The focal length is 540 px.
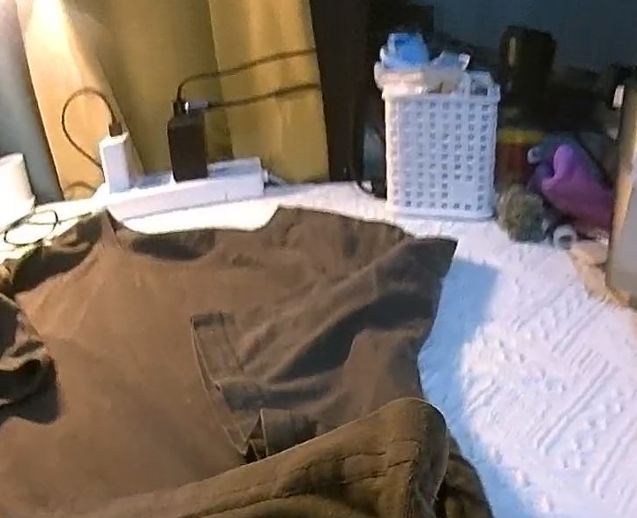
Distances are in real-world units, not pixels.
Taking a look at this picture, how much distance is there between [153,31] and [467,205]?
0.389 meters

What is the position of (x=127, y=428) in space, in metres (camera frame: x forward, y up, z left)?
(0.268, -0.084, 0.105)

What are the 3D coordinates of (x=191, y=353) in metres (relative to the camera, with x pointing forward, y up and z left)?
(0.324, -0.055, 0.079)

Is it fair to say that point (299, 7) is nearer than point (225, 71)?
Yes

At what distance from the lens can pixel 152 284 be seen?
41.2cm

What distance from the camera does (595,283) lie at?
0.367 meters

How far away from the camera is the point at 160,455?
0.246 meters

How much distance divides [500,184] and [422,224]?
0.397 ft

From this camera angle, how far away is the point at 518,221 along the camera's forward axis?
0.433 meters

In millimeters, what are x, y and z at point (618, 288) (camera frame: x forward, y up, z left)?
(319, -11, -196)

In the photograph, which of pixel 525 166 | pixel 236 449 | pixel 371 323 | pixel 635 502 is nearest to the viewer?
pixel 635 502

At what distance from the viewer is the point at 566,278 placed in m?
0.377

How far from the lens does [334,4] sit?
0.501 metres

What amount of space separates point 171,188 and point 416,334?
14.32 inches

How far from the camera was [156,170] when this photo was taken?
0.631m

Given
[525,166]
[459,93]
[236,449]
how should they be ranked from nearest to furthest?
[236,449] → [459,93] → [525,166]

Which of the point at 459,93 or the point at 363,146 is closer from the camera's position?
the point at 459,93

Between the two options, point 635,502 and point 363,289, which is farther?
point 363,289

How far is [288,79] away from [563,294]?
0.352 meters

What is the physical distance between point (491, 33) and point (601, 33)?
151mm

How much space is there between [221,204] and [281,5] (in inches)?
8.57

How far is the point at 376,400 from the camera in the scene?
0.254m

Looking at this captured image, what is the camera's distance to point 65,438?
0.266 meters
